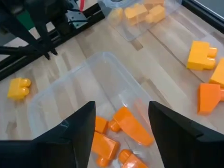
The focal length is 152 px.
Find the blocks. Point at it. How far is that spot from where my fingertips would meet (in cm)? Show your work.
Where the fingertips would meet: pixel (126, 108), depth: about 10.9 cm
Blocks: pixel (121, 127), depth: about 32.9 cm
Ahead = object depth - fingertip depth = 32.9 - 10.9 = 22.0 cm
Right of the fingertips: about 1.1 cm
Down from the fingertips: about 7.7 cm
Distance = sqrt(ahead^2 + right^2 + down^2) = sqrt(22.0^2 + 1.1^2 + 7.7^2) = 23.3 cm
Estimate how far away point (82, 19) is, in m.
0.540
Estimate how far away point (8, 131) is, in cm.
44.3
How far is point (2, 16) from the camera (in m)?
0.191
